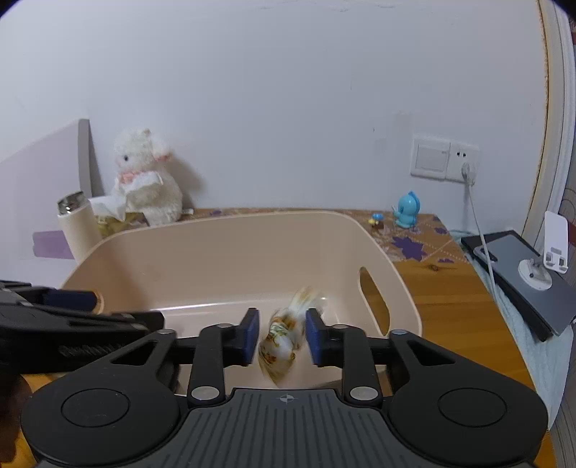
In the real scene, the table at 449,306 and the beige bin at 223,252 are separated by 301 mm, point to point.
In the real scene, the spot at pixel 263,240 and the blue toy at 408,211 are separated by 319 mm, point to point.
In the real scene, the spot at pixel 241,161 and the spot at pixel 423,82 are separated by 422 mm, point to point.
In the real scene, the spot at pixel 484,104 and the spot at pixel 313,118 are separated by 387 mm, point to point.
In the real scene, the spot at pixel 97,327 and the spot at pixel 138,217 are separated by 423 mm, point to point.
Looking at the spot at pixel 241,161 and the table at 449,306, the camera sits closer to the table at 449,306.
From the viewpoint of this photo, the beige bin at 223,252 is 303 mm away.
